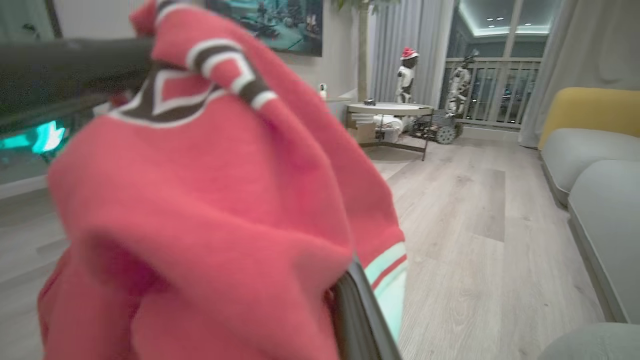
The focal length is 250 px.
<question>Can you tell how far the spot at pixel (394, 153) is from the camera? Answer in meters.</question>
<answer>2.47 m, roughly.</answer>
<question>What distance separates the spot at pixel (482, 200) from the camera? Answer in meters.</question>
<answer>Roughly 1.51 m.</answer>
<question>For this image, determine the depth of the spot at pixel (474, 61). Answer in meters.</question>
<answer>That's 2.91 m.</answer>
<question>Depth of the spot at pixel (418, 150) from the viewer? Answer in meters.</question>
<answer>It's 2.34 m away.</answer>
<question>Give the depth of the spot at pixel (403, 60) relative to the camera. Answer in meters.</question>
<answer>Somewhere near 3.15 m.</answer>
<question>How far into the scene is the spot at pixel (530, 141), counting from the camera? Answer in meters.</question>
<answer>I'd say 2.86 m.</answer>
